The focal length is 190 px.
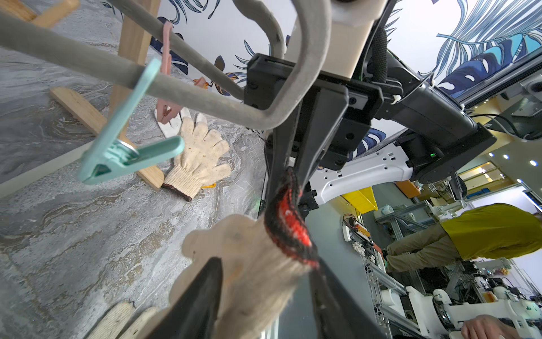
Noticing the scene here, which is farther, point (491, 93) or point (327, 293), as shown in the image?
point (491, 93)

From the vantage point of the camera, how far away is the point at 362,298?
60.0 centimetres

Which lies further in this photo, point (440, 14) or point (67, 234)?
point (440, 14)

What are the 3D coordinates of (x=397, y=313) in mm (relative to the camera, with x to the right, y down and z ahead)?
(451, 498, 655)

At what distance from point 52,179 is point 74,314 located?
0.166 meters

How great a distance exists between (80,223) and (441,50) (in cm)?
85.3

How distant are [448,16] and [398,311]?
2.827ft

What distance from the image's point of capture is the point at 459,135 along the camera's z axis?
0.305m

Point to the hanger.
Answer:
(205,101)

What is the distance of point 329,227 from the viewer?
67.6 cm

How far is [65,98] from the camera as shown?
315mm

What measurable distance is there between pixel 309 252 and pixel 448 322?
1.094 meters

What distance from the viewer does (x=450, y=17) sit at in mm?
465

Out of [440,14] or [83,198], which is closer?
[83,198]

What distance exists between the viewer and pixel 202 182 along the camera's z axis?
1.340 feet

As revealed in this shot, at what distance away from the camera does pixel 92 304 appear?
23.5 cm

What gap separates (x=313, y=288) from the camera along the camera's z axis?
0.298 feet

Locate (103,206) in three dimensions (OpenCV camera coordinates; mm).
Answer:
(-248, 66, 286)
